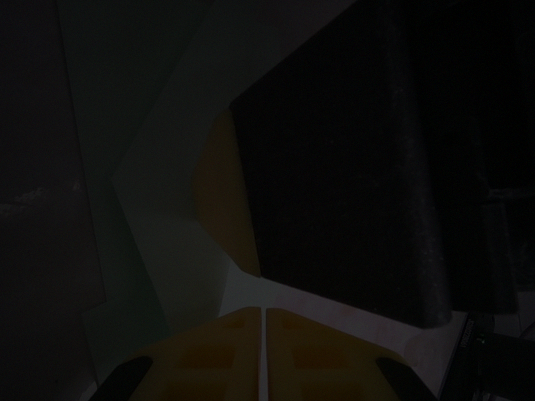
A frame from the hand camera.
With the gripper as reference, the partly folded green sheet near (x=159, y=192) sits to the left.
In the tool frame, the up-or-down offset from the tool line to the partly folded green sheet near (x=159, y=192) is 2.8 centimeters up.
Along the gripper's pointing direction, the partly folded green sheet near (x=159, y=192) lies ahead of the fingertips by 2.9 centimeters.
